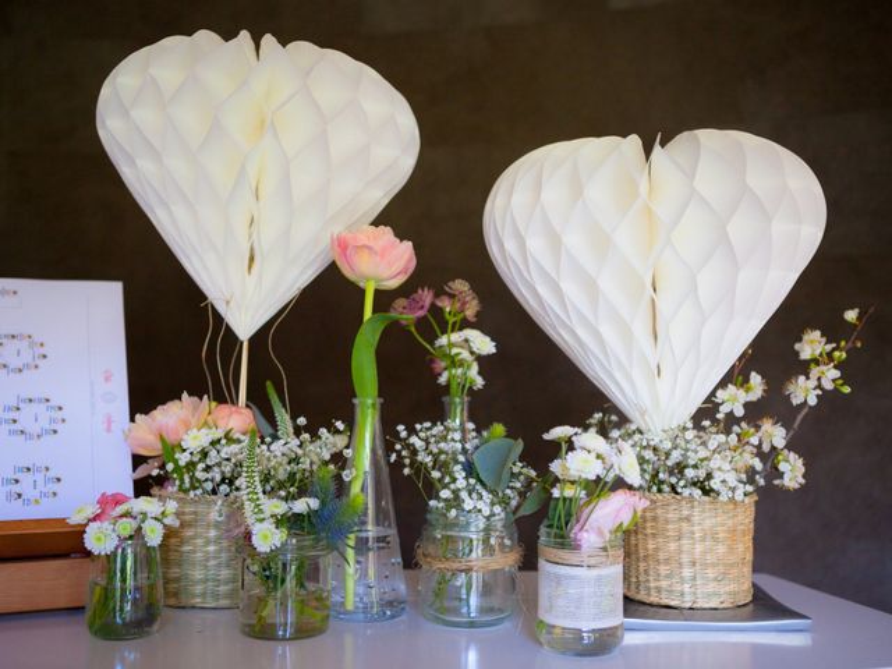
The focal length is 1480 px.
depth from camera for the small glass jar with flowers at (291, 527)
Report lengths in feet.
3.9
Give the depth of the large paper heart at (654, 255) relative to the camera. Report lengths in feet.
4.1
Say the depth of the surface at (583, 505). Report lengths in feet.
3.9
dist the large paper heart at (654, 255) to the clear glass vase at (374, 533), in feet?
1.1
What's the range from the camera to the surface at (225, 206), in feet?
4.2
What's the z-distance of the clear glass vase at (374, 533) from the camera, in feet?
4.0
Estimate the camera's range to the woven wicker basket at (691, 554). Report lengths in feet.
4.1
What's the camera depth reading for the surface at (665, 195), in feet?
4.1
